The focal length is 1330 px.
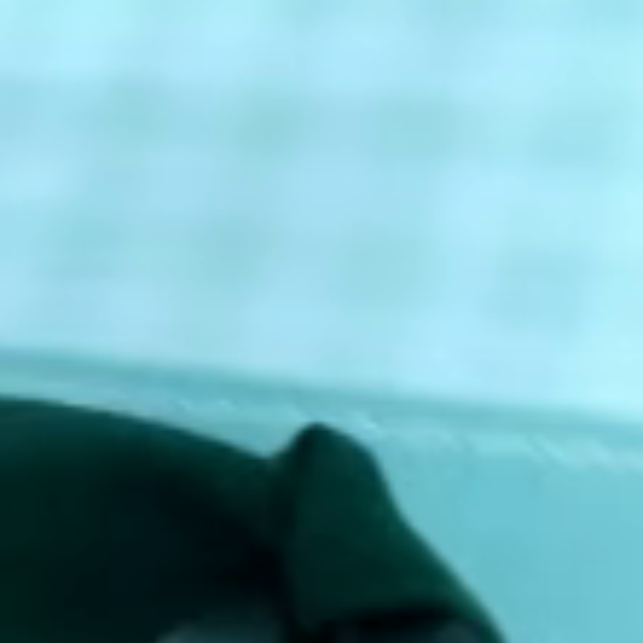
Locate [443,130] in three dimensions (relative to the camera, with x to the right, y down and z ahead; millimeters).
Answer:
(58, -92, 639)

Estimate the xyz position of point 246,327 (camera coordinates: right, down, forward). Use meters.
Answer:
(-0.036, 0.003, 0.633)

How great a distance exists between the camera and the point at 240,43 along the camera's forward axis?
0.68 metres

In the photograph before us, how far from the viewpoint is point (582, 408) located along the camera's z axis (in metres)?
0.58

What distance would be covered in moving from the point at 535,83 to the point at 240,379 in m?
0.20

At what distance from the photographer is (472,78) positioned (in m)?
0.65

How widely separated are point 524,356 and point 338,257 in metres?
0.10

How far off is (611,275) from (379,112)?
0.14 meters

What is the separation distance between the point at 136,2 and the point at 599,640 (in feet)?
1.32

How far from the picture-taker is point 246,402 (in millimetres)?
620

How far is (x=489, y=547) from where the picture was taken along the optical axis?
0.57 m

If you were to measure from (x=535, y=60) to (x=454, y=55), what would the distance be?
0.04 meters

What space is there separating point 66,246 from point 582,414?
27.0cm

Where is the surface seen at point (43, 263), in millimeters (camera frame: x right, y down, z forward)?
(-141, -29, 670)

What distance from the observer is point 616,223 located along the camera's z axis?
0.60 m

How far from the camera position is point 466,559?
22.51 inches

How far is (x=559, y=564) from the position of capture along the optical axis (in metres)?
0.56

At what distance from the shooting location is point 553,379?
0.59 metres
